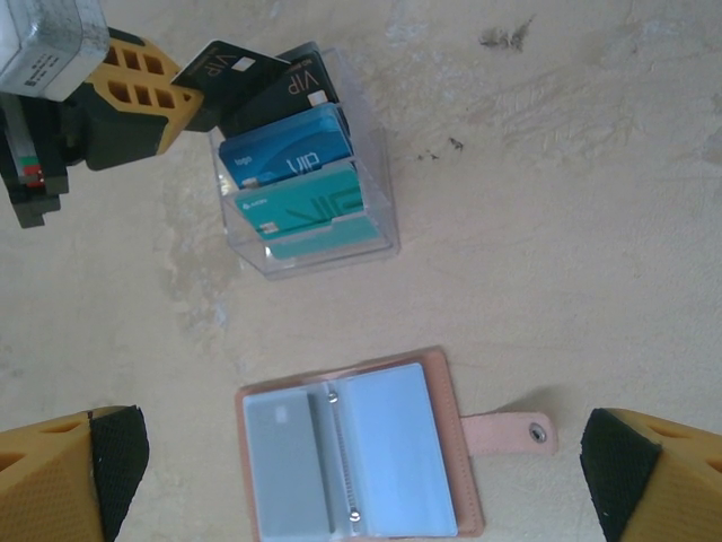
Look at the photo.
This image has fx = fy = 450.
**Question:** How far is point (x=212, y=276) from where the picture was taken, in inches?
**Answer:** 14.1

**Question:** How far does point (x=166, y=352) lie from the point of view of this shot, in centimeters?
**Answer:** 36.8

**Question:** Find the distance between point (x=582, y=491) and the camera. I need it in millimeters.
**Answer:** 234

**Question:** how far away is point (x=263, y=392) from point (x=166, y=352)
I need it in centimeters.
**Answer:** 10.2

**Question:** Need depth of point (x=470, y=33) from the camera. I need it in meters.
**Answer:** 0.297

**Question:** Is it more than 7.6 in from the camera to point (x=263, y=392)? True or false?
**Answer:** True.

